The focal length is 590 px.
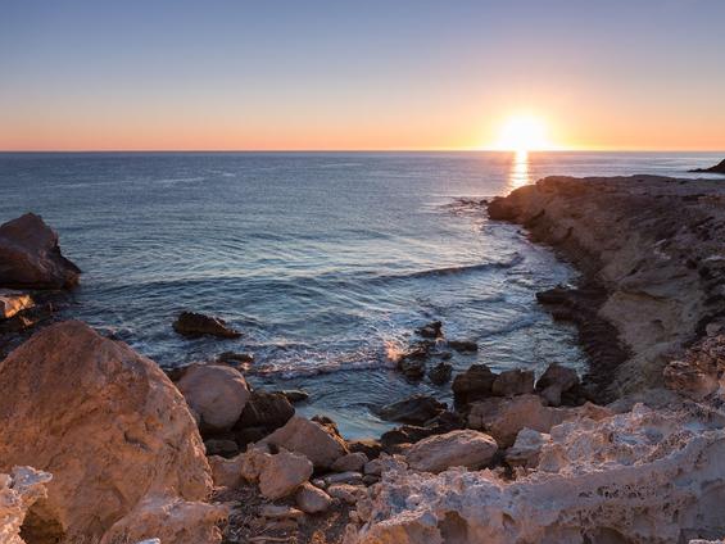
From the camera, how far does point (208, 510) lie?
689 centimetres

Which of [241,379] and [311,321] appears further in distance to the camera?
[311,321]

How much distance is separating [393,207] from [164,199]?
30.8 metres

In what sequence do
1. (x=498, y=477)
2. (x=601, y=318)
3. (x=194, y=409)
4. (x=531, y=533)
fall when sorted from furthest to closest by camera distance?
1. (x=601, y=318)
2. (x=194, y=409)
3. (x=498, y=477)
4. (x=531, y=533)

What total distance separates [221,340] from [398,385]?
326 inches

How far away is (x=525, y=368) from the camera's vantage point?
21.1m

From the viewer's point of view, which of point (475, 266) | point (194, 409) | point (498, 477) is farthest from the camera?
point (475, 266)

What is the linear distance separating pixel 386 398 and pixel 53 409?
12.3 metres

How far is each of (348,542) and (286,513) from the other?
10.8 ft

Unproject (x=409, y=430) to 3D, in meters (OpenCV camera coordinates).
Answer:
(1.27, 4.24, 15.80)

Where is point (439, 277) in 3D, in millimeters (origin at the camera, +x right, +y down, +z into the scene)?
(4864, 369, 37390)

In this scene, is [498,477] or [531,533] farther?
[498,477]

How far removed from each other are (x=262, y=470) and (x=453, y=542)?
5.55m

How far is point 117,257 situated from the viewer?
41.7 metres

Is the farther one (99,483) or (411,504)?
(99,483)

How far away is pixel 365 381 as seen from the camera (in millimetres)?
20468

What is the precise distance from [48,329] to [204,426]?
6264 millimetres

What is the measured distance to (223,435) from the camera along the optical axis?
47.2 ft

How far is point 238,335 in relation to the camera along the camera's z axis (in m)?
25.1

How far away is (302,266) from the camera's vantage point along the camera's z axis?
3943 cm

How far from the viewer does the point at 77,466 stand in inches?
319

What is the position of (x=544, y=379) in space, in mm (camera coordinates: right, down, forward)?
(5823, 3427, 18910)

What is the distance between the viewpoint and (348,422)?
57.0 ft
